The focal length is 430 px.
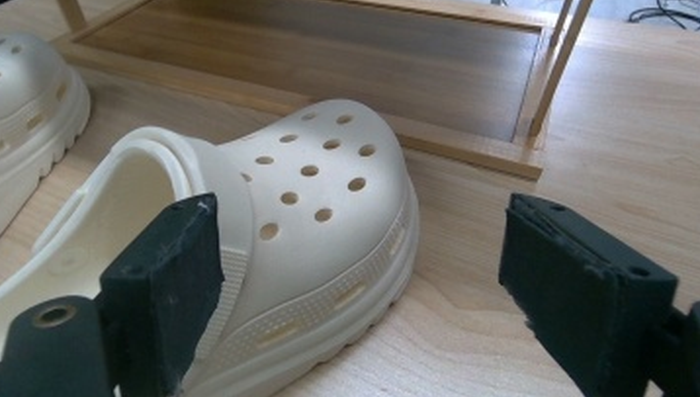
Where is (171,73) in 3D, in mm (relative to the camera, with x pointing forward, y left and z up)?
(363, 157, 110)

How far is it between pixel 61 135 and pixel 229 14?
0.23 metres

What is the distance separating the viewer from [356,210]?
0.18 metres

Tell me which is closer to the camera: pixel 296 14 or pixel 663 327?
pixel 663 327

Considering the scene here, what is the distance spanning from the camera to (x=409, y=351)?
0.20 m

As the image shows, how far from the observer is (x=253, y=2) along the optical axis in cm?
46.9

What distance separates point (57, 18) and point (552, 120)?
527 millimetres

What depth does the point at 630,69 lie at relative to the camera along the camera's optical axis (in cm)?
36.8

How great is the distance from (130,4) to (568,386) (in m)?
0.54

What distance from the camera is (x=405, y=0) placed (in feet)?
1.50

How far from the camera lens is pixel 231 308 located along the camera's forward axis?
13.5 cm

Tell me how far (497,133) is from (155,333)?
0.28m

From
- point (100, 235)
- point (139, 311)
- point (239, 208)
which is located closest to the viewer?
point (139, 311)

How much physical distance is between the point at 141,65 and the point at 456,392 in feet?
1.19

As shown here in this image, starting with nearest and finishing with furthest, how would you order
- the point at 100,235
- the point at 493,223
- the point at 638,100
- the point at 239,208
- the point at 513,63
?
the point at 239,208
the point at 100,235
the point at 493,223
the point at 638,100
the point at 513,63

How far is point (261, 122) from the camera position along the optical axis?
0.32 m

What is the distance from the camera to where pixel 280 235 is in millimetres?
166

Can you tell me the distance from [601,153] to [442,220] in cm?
12.9

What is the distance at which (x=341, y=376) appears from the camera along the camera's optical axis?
194 mm

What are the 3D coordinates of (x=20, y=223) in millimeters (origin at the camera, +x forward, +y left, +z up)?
(255, 209, -16)

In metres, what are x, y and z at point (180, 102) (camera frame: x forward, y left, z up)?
(0.344, 0.141, 0.080)

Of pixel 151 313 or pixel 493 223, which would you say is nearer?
pixel 151 313

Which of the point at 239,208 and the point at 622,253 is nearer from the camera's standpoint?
the point at 622,253
